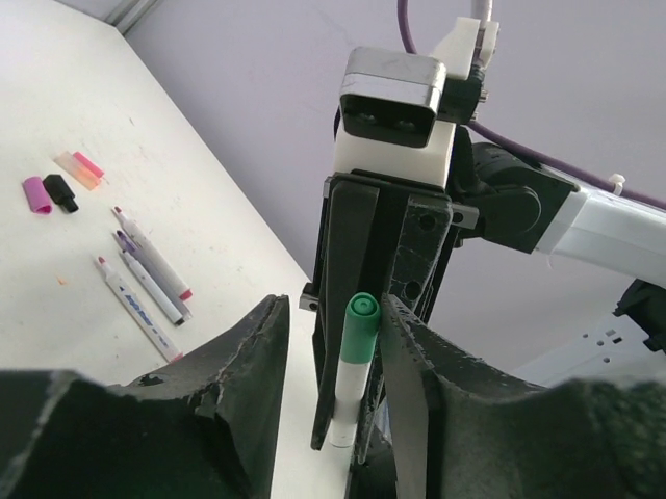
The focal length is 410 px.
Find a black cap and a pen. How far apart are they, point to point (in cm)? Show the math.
Black cap: at (54, 182), depth ≈ 33.7 cm
Pen: at (130, 228), depth ≈ 39.0 cm
Offset in the image plane ≈ 5.2 cm
Depth offset = 39.0 - 33.7 = 5.3 cm
Distance = √(offset in the image plane² + depth offset²) = √(5.2² + 5.3²) = 7.4 cm
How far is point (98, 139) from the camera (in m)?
0.442
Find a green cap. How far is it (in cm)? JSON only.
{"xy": [364, 312], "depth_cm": 14.3}
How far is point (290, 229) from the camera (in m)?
0.738
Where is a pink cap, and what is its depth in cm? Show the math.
Location: (35, 192)
Opposite edges: (31, 177), (43, 213)
Size in the image = √((43 - 31)² + (213 - 177)²) = 38 px
True size ≈ 3.1 cm
Depth = focal length × true size / size in the image = 410 × 3.1 / 38 = 33.4 cm
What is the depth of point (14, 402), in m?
0.033
